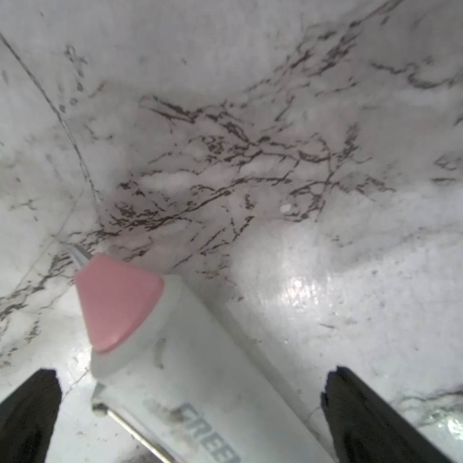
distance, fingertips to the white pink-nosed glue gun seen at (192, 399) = 0.5 centimetres.
